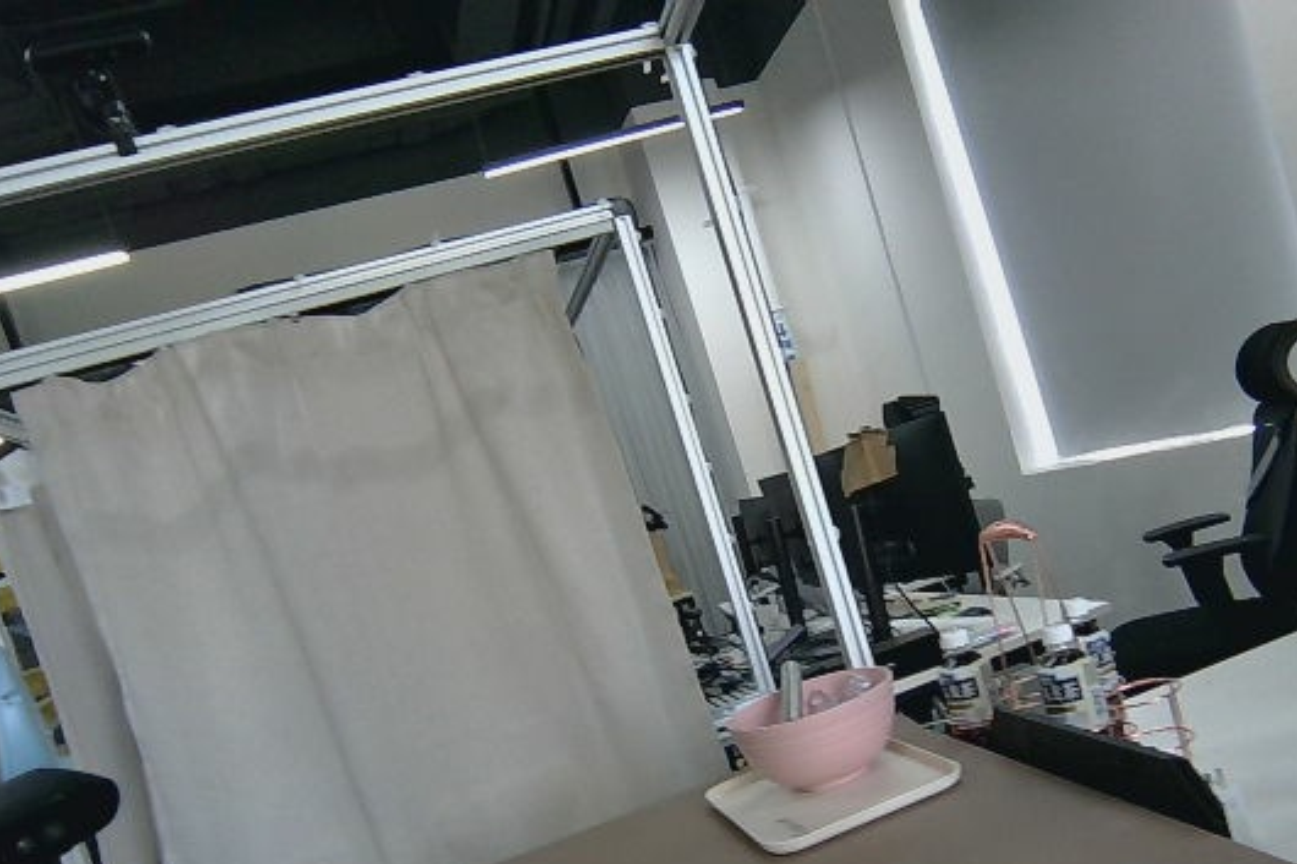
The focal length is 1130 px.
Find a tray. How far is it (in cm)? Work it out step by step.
Pixel: (789, 821)
Endpoints: (733, 819), (958, 771)
Size in pixels = √((958 − 733)² + (819 − 771)²) = 230 px
Physical size ≈ 25.5 cm
Depth = focal length × physical size / size in pixels = 1130 × 25.5 / 230 = 125.3 cm
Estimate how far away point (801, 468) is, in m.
1.460
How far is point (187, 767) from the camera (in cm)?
182.5
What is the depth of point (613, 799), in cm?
198.3
